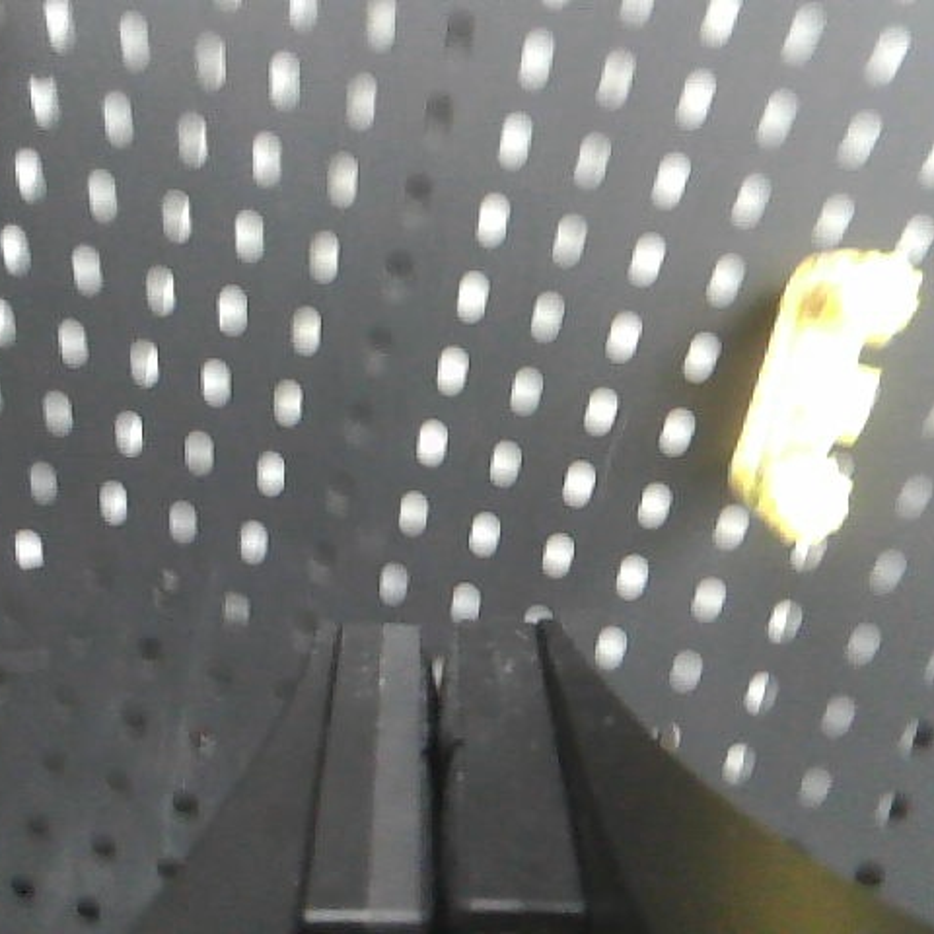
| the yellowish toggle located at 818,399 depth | 18.9 cm |
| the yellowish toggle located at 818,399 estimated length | 5.9 cm |
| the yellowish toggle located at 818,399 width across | 2.4 cm |
